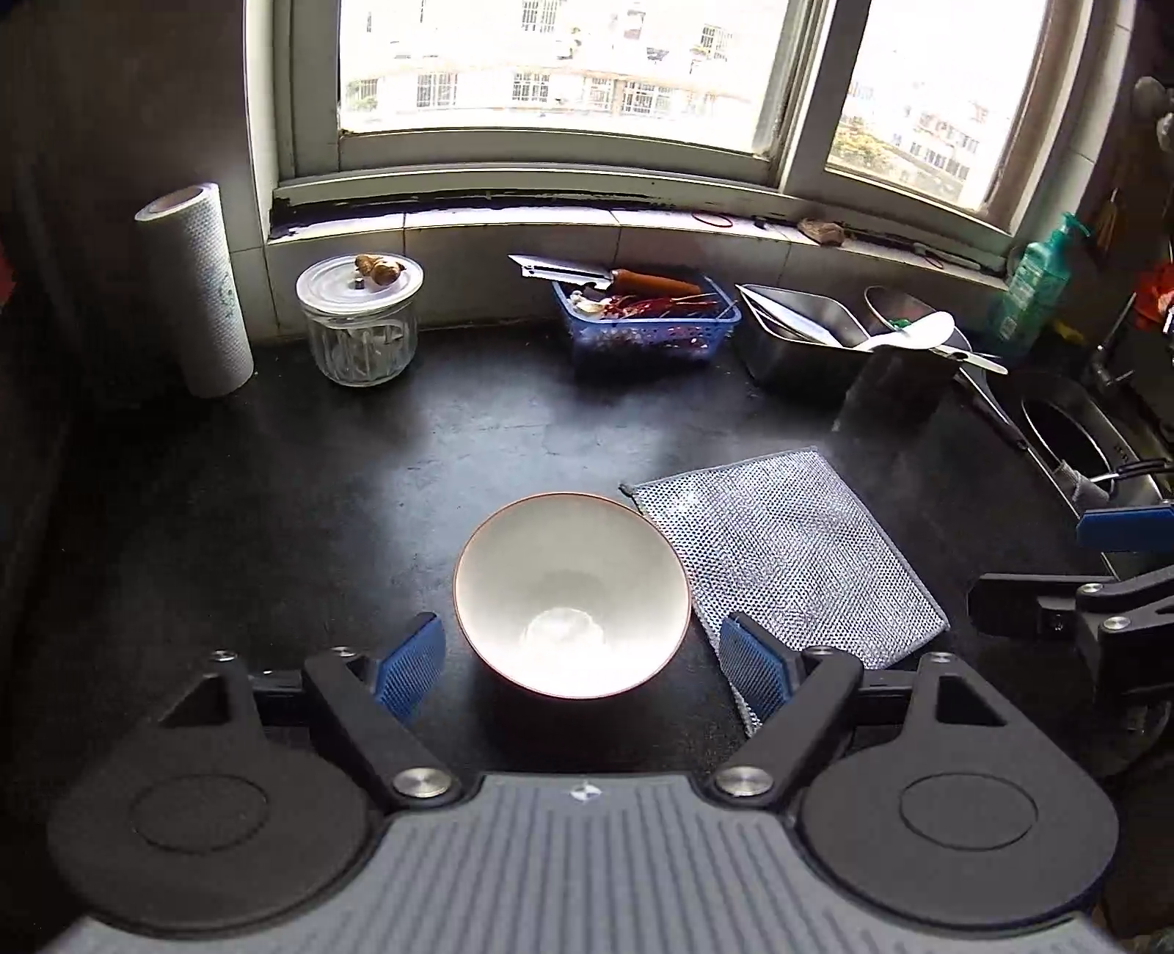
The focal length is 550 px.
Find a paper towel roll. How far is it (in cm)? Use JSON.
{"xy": [181, 227], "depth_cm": 28.0}
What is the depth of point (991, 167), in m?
0.592
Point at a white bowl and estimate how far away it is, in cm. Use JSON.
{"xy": [569, 591], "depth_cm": 29.2}
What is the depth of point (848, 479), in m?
0.424
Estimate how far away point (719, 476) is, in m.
0.404
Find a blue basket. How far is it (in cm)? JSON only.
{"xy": [682, 336], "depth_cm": 46.5}
